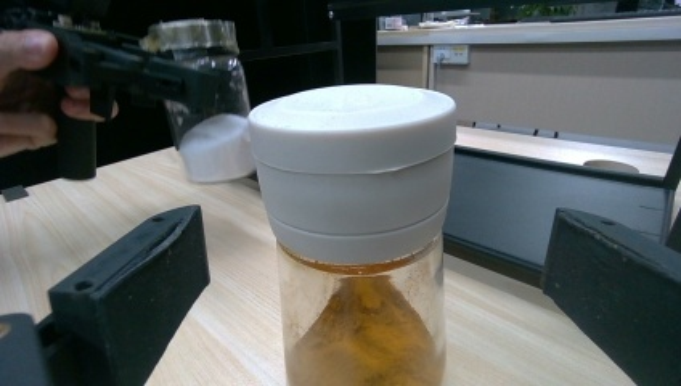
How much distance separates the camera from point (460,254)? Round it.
~0.27 m
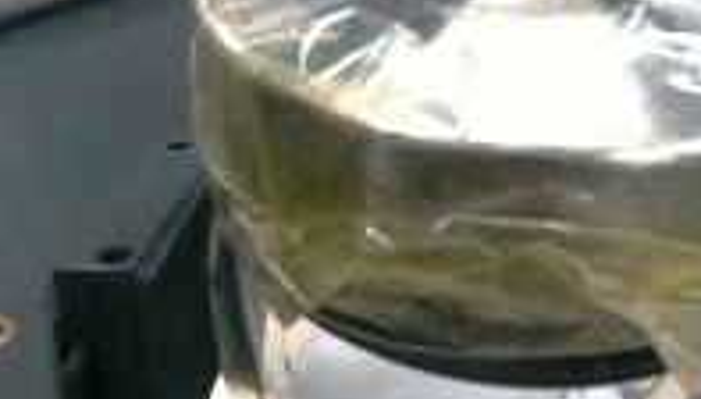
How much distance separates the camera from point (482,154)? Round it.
~0.05 m
